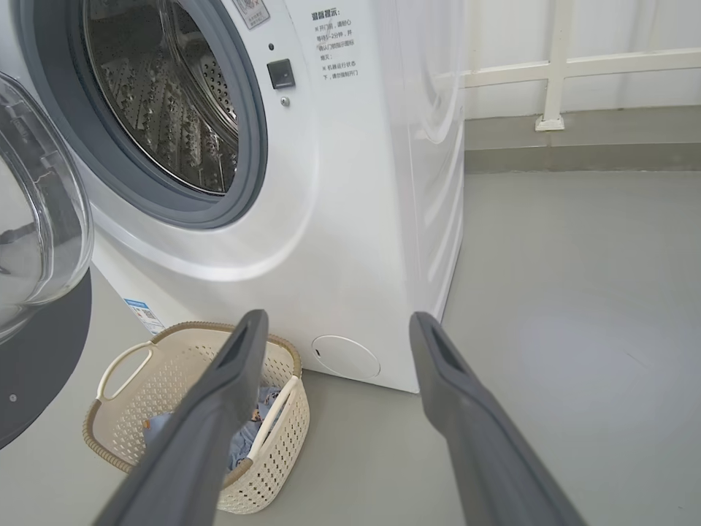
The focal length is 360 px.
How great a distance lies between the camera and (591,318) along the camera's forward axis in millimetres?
600

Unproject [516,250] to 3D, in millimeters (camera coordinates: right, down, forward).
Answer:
(339, -26, 764)

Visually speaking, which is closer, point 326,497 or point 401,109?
point 401,109

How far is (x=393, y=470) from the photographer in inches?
18.41

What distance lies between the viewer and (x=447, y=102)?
19.32 inches

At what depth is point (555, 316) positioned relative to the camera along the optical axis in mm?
617

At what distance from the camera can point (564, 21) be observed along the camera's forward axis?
0.869 meters

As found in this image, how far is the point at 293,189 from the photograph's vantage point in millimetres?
371

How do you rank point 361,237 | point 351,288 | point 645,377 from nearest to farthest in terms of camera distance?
point 361,237
point 351,288
point 645,377

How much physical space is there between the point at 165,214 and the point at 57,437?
1.512 feet

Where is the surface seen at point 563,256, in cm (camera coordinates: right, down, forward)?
(41.1, -1.2, 72.5)

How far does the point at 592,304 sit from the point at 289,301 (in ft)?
1.653

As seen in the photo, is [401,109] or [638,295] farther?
[638,295]

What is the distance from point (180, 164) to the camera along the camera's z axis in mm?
530

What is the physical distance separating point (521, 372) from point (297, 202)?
1.360 ft

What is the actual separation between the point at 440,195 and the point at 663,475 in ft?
1.357

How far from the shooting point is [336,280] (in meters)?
0.418

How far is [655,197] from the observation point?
815 millimetres

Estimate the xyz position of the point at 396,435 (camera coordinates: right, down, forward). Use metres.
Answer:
(0.063, 0.236, 0.503)

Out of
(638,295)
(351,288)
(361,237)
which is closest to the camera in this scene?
(361,237)

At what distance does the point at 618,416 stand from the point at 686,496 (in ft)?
0.333

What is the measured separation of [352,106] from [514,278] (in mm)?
540

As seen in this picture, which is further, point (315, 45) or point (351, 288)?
point (351, 288)
